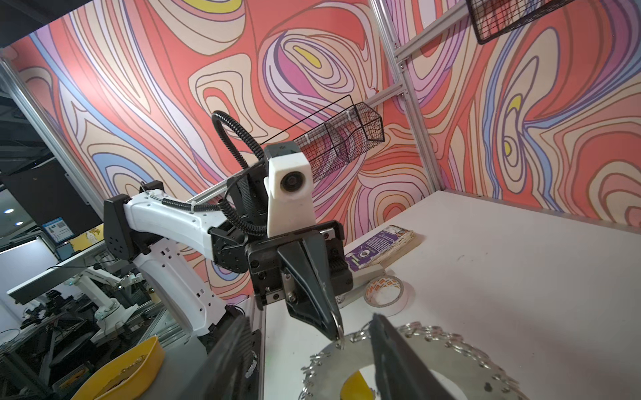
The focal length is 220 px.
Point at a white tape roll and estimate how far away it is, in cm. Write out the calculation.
Location: (386, 295)
Opposite edges: (377, 278), (393, 314)
Size in the image = sqrt((393 - 377)^2 + (314 - 278)^2) = 39 px
True size ≈ 8.9 cm
Depth = focal length * true size / size in the image = 220 * 8.9 / 39 = 50.2 cm
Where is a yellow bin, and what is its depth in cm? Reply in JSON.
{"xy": [137, 384], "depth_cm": 59.8}
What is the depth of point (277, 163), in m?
0.178
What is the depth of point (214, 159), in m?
0.726
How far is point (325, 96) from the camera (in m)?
0.747
